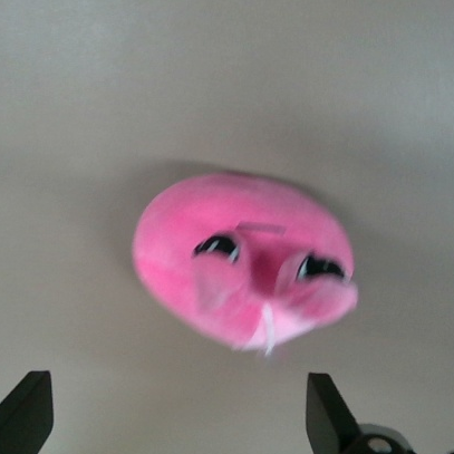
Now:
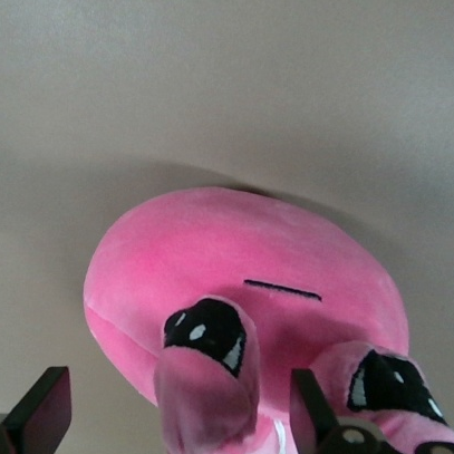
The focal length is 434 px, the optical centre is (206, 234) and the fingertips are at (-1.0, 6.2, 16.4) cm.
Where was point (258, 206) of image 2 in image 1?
[244, 181]
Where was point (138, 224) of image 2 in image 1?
[168, 200]
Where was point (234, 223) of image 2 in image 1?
[230, 192]
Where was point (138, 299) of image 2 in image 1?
[175, 243]
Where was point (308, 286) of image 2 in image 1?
[275, 225]
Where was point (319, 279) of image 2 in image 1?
[282, 221]
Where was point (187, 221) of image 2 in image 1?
[200, 194]
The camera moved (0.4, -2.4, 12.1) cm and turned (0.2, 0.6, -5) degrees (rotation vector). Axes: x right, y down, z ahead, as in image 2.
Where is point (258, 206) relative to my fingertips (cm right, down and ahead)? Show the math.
Same point in image 1: (244, 181)
Lens distortion: small
With the camera's turn undone = (244, 181) rotated by (-0.2, -0.6, 5) degrees = (244, 186)
Disparity in y = 186 - 206 = -20 px
Pixels from centre = 186 - 234 = -48 px
Depth = (focal length × move down - pixels from centre × move ahead) / disparity = (434 × (-2.4) - (-48) × 12.1) / (-20) = (-1041.6 - (-580.8)) / (-20) = -460.8 / (-20) = 23.0 cm
Right of the camera = (x - centre x) × depth / focal length = (258 - 206) × 23.0 / 434 = 2.8 cm
Down from the camera = (y - centre y) × depth / focal length = (206 - 234) × 23.0 / 434 = -1.5 cm
Offset = (right, down, depth) - fingertips = (2.8, -1.5, 23.0) - (-1.0, 6.2, 16.4) = (3.8, -7.7, 6.6) cm
Is that point where the fingertips would close? no
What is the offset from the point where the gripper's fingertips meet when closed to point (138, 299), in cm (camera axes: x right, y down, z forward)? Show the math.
Same point in image 1: (175, 243)
Lens distortion: small
With the camera's turn undone = (175, 243) rotated by (-0.2, -0.6, 5) degrees = (170, 242)
Disparity in y = 242 - 299 = -57 px
Pixels from centre = 242 - 234 = 8 px
Depth = (focal length × move down - pixels from centre × move ahead) / disparity = (434 × (-2.4) - 8 × 12.1) / (-57) = (-1041.6 - 96.8) / (-57) = -1138.4 / (-57) = 20.0 cm
Right of the camera = (x - centre x) × depth / focal length = (138 - 206) × 20.0 / 434 = -3.1 cm
Down from the camera = (y - centre y) × depth / focal length = (299 - 234) × 20.0 / 434 = 3.0 cm
Offset = (right, down, depth) - fingertips = (-3.1, 3.0, 20.0) - (-1.0, 6.2, 16.4) = (-2.1, -3.2, 3.6) cm
Is that point where the fingertips would close? no
